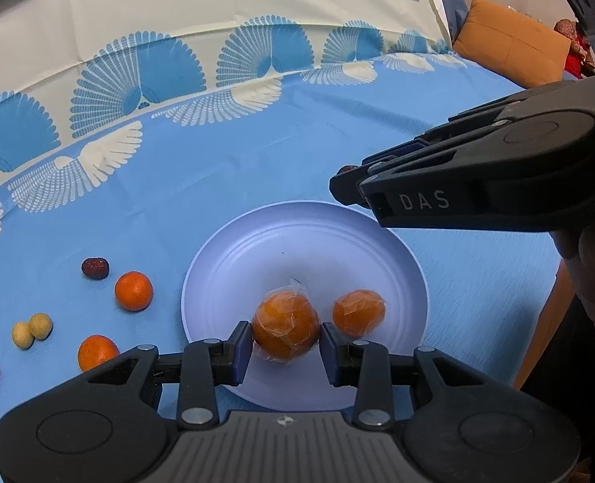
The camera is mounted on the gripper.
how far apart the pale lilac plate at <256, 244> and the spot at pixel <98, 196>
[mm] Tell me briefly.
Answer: Roughly 253 mm.
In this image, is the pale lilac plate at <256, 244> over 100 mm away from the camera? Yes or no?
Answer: yes
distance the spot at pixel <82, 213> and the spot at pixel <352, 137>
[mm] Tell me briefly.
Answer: ~405 mm
